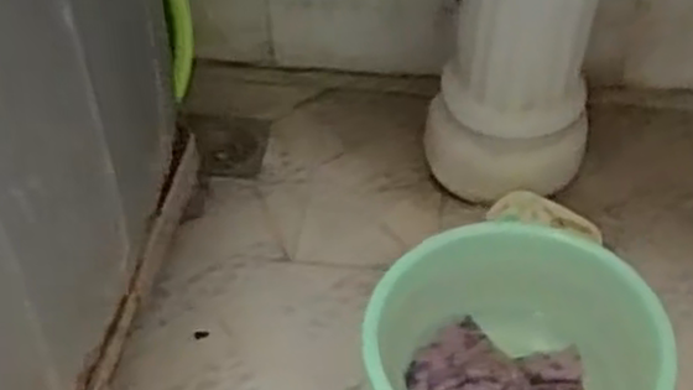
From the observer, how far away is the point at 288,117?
1.19 meters

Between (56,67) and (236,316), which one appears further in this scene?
(236,316)

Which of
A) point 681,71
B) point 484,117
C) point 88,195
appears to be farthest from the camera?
point 681,71

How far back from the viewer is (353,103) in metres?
1.18

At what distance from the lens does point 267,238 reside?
1.01m

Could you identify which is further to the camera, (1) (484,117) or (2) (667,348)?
(1) (484,117)

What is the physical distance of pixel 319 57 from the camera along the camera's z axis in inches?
47.91

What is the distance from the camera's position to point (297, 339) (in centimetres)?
90.3

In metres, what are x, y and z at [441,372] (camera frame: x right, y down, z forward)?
(0.090, 0.168, 0.844)

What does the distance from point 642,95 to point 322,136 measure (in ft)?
1.43

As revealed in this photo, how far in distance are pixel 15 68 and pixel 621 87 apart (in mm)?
855

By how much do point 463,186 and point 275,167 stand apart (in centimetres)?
23.2

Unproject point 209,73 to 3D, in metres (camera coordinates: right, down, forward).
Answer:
(-0.180, -0.159, 1.203)

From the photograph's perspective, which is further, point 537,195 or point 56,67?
point 537,195

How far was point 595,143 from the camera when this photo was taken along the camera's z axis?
1.17 metres

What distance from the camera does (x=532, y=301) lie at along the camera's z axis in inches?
33.96

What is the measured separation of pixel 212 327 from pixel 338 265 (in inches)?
5.90

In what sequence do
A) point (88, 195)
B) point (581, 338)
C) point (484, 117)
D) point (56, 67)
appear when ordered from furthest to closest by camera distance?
point (484, 117) → point (581, 338) → point (88, 195) → point (56, 67)

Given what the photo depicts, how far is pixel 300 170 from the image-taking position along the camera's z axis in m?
1.09

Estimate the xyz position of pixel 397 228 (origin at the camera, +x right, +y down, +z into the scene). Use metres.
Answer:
(0.057, 0.037, 0.993)

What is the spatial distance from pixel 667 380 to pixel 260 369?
0.38 metres

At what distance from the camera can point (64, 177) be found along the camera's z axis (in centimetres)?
67.8

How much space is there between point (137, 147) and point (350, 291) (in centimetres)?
26.5
